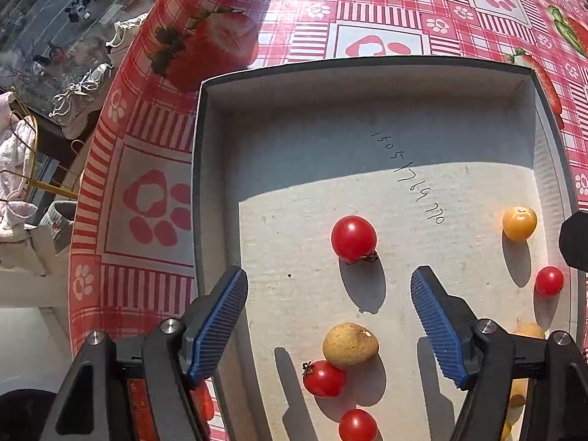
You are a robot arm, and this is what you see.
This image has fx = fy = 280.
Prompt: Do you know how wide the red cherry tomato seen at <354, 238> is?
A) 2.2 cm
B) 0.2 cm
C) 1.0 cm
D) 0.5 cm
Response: A

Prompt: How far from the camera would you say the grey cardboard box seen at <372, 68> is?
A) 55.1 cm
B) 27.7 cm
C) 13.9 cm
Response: C

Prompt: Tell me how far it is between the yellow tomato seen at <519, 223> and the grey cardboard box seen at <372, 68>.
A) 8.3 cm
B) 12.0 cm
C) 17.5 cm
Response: B

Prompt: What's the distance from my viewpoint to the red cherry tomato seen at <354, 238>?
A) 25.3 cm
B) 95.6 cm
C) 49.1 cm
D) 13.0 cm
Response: D

